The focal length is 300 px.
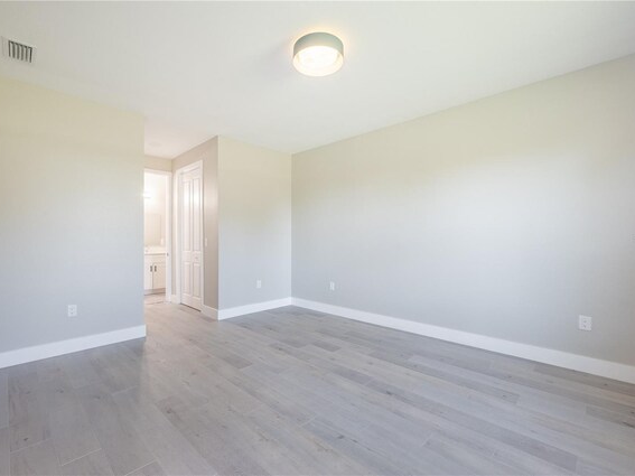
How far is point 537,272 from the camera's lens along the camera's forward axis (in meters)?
2.89

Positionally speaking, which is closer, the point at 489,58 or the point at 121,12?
the point at 121,12

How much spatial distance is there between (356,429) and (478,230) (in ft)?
7.87

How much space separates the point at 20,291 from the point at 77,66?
6.97 feet

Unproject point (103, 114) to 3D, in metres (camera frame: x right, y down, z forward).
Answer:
(-2.36, -1.36, 3.30)

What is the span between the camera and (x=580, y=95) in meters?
2.68

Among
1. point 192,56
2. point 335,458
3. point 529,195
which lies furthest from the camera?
point 529,195

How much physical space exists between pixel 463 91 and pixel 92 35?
323cm

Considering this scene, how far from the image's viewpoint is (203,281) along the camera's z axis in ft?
15.6

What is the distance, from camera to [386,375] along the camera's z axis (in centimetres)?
262

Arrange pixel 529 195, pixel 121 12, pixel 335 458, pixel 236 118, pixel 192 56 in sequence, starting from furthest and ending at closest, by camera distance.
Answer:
pixel 236 118 > pixel 529 195 > pixel 192 56 > pixel 121 12 > pixel 335 458

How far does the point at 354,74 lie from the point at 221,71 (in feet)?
3.92

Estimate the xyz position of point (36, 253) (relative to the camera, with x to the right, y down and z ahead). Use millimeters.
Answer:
(-2724, 153, 2890)

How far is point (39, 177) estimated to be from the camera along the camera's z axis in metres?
2.92

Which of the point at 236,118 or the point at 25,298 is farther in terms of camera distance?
the point at 236,118

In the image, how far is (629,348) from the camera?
2.49 meters

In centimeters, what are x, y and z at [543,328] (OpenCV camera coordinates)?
(214, 86, 286)

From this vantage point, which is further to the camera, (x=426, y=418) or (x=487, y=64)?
(x=487, y=64)

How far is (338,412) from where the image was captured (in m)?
2.07

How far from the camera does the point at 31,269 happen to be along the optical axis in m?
2.86

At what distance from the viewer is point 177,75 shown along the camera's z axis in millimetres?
2729

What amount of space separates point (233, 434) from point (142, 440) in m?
0.52

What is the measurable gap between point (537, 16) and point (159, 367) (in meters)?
4.03
